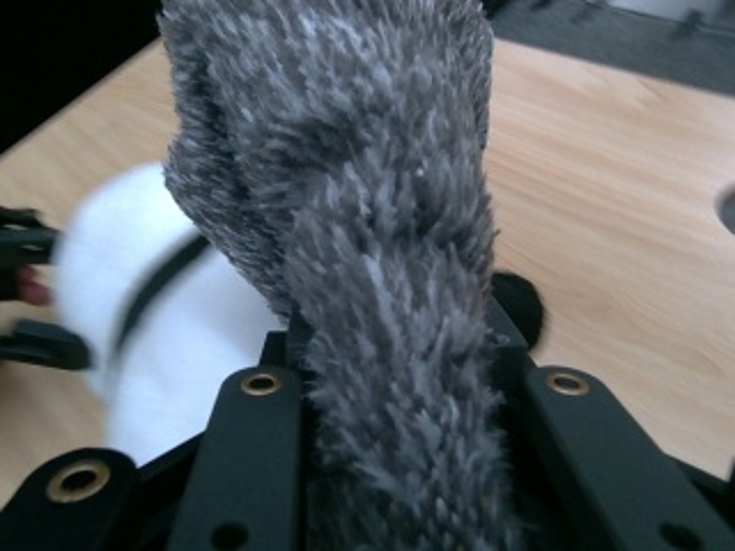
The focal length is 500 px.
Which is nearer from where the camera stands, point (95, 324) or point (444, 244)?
point (444, 244)

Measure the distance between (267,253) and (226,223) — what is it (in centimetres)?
1.1

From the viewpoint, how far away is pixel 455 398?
6.9 centimetres

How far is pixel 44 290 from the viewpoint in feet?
0.988

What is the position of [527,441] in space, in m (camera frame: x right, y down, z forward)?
(0.023, 0.024, 0.074)

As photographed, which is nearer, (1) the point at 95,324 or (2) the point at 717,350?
(1) the point at 95,324

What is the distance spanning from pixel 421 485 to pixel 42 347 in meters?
0.224

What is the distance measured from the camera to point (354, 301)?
0.072 metres

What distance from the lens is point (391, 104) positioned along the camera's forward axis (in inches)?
2.95

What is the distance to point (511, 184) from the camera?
1.085ft

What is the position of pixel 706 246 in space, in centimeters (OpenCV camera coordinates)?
(18.6, -1.6, 28.3)

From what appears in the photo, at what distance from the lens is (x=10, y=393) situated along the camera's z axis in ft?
1.019

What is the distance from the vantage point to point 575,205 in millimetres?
313

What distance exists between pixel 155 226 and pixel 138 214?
0.015 metres

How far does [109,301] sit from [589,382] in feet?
0.652

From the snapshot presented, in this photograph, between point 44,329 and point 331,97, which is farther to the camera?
point 44,329

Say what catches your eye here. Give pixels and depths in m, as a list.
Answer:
- cloth (375, 230): 0.074 m

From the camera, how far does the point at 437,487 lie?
6.5 cm
